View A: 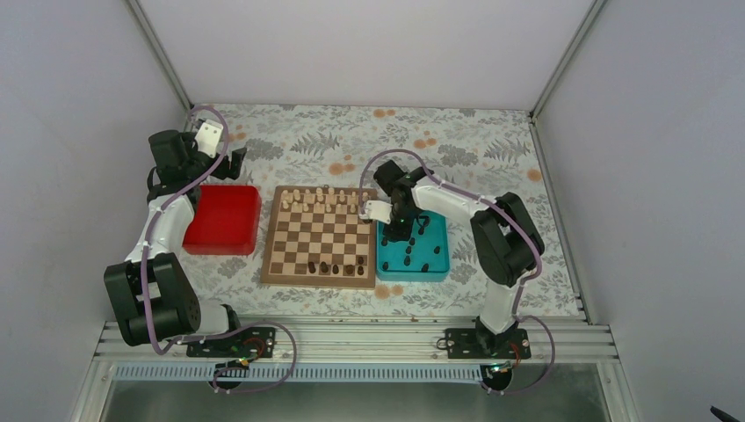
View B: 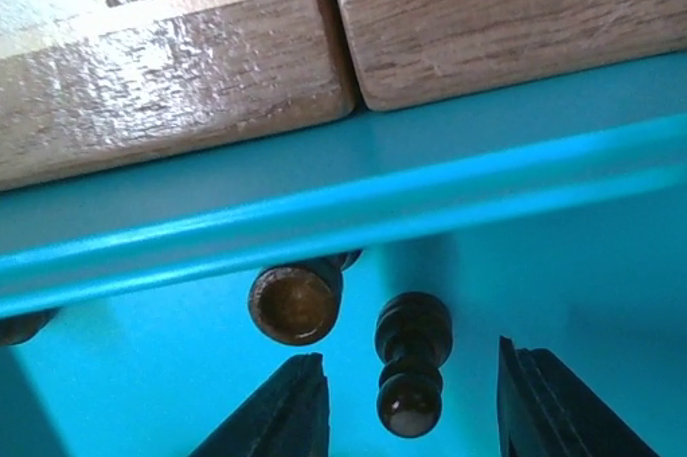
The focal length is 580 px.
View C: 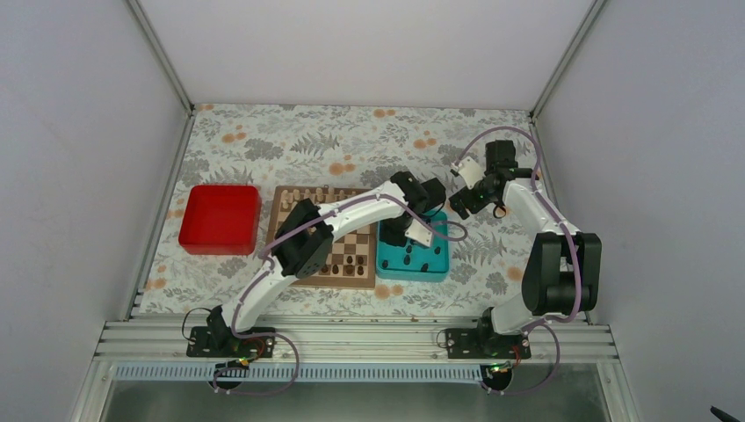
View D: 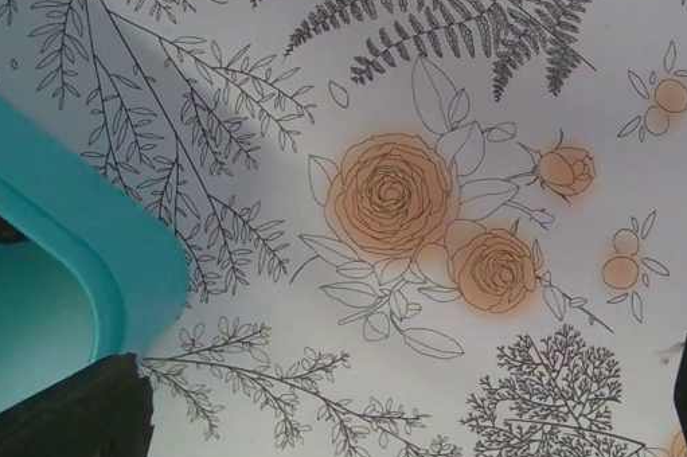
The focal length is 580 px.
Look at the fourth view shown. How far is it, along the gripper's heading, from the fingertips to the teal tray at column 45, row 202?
about 0.036m

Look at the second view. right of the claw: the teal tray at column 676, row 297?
yes

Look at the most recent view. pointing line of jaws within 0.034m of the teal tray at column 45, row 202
no

